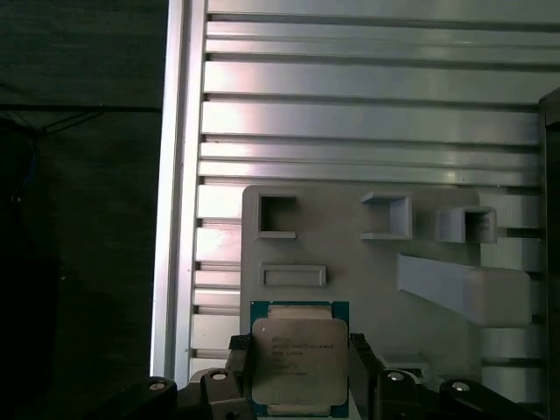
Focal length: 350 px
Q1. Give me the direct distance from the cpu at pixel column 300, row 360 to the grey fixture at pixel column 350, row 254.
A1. ~7 inches.

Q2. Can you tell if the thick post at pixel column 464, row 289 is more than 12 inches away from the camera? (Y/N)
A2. N.

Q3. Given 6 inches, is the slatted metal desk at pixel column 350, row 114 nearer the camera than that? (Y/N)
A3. N.

